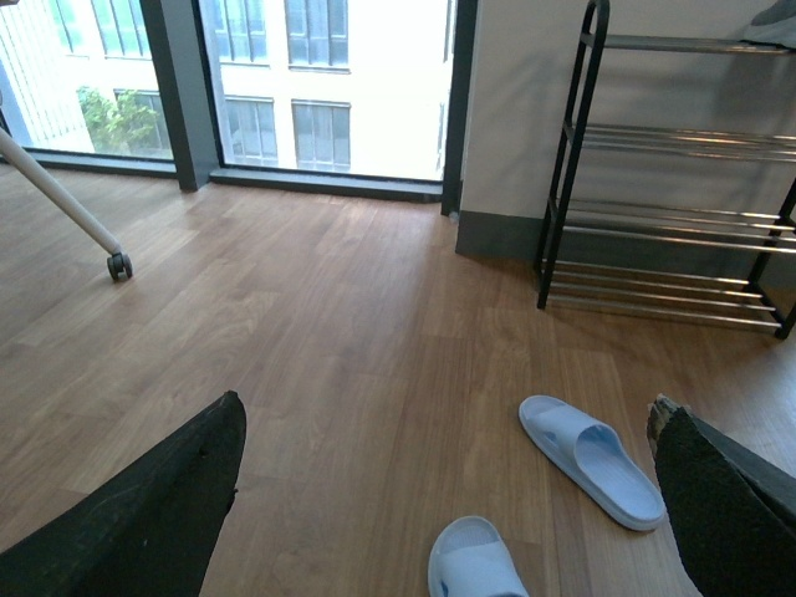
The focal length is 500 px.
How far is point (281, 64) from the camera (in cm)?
162.8
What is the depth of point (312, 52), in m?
1.592
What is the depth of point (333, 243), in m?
1.332
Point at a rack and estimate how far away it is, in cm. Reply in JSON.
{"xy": [653, 295], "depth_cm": 111.6}
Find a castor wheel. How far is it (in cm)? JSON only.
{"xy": [120, 264], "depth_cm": 114.8}
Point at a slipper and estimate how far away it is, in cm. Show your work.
Position in the image: (578, 442)
Edge pixels: (574, 480), (617, 435)
Size in the image = sqrt((617 - 574)^2 + (480 - 435)^2) = 62 px
Physical size ≈ 9.1 cm
Distance from the camera = focal length * physical size / size in the image = 500 * 9.1 / 62 = 73.4 cm
